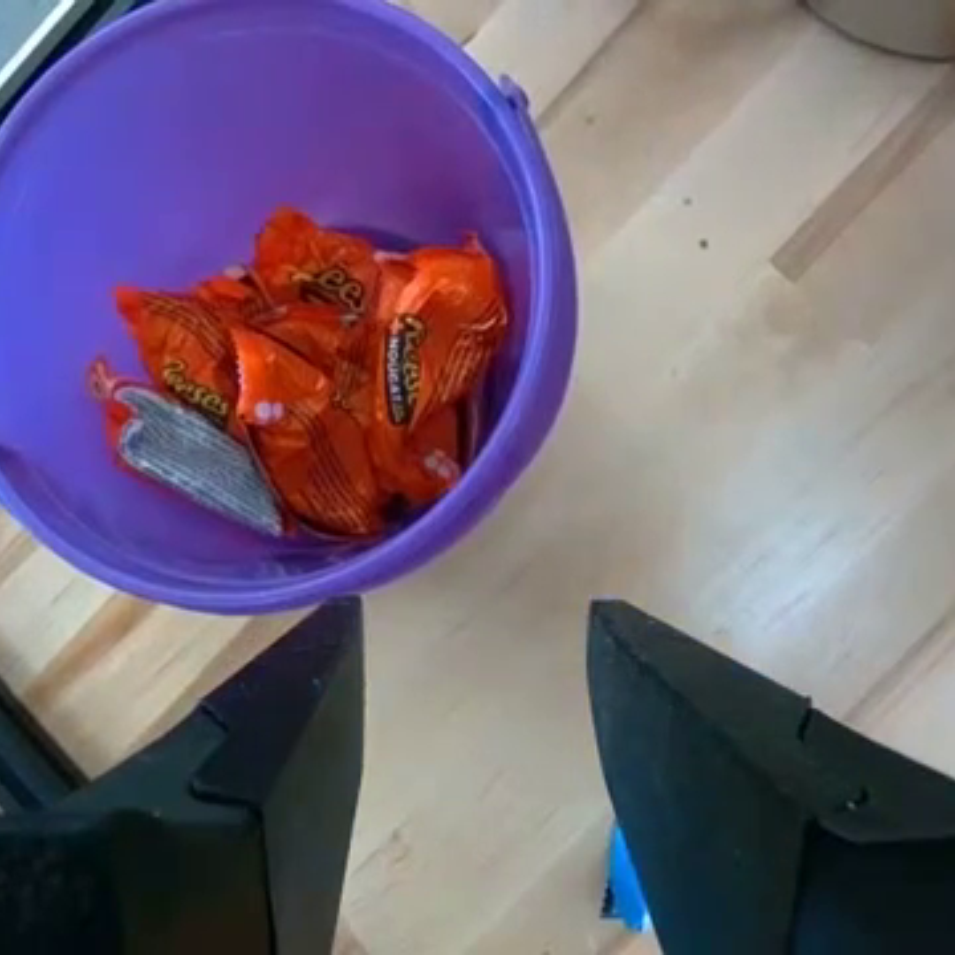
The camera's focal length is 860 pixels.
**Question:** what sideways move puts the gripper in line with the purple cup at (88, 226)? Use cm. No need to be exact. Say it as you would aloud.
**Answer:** Left ten centimetres

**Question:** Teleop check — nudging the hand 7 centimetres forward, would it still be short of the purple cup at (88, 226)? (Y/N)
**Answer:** Y

